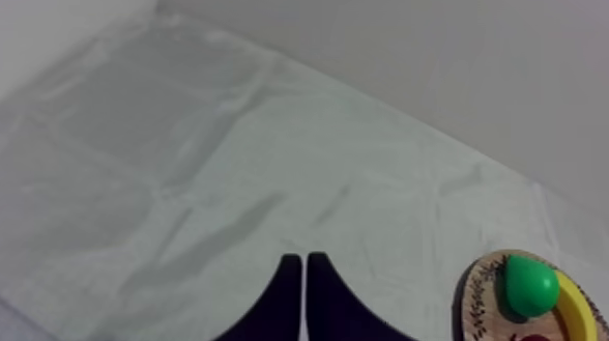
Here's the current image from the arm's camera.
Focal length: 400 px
> Okay, the worktop at (206, 180) versus the surface at (129, 90): which one's closer to the camera?
The worktop at (206, 180).
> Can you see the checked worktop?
Nope.
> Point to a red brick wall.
Not found.
